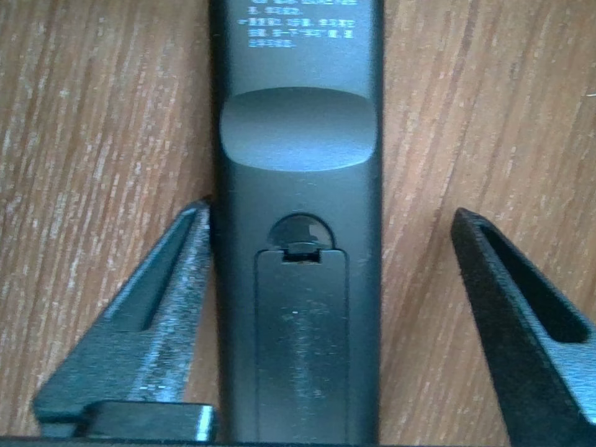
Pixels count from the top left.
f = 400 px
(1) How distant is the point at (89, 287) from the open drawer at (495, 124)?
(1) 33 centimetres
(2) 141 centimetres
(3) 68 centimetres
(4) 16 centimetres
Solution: 4
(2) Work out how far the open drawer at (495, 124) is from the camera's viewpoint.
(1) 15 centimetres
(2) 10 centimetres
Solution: 1
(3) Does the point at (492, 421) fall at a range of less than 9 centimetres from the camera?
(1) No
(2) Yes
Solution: 1
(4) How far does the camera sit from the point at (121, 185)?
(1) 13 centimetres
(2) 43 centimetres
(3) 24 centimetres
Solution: 1
